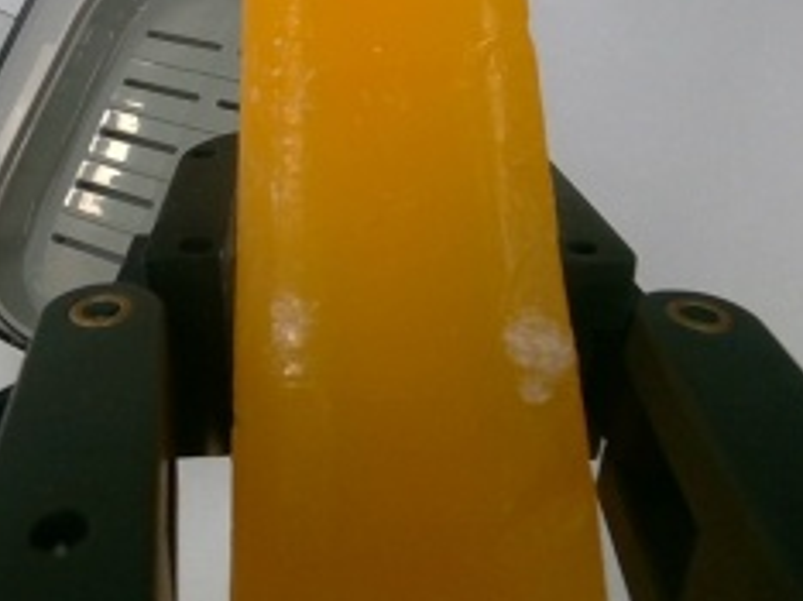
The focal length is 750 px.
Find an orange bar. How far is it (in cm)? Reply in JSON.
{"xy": [416, 506], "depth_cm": 6.9}
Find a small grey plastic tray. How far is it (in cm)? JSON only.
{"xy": [108, 87], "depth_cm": 21.4}
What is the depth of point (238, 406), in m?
0.072
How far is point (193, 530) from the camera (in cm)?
21.1
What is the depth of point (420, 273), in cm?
7.6
